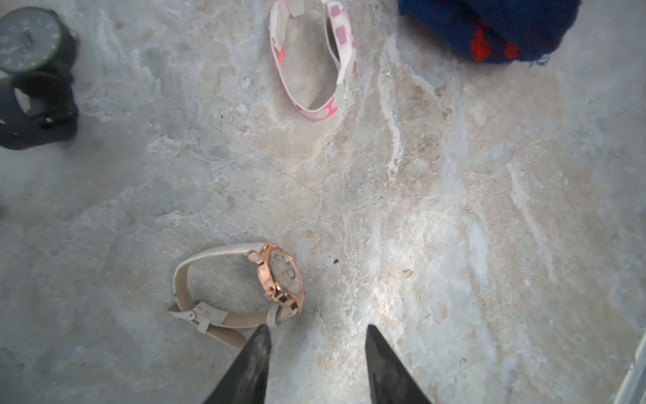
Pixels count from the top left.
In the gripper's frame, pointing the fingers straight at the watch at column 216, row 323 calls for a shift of 5.5cm left and 2.0cm down.
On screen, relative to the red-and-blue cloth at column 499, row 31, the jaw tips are lower.
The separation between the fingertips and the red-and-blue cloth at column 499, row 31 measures 17.4cm.
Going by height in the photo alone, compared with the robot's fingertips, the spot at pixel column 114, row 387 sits lower.
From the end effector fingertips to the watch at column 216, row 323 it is 6.2cm.
